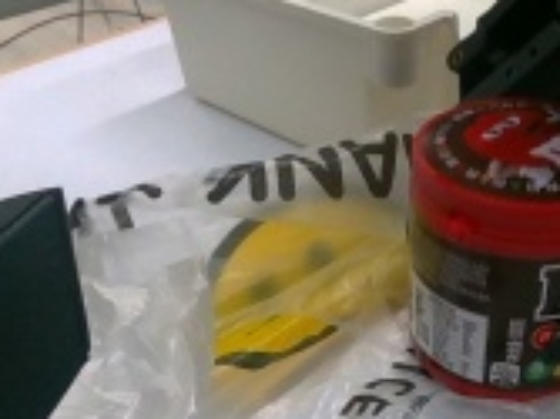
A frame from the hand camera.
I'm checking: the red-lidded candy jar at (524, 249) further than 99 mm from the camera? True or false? true
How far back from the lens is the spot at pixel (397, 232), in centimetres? 26.5
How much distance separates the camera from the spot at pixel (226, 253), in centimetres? 25.7
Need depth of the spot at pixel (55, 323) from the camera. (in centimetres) 9.1
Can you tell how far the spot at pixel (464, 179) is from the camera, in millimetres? 193
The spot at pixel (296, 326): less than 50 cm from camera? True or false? true
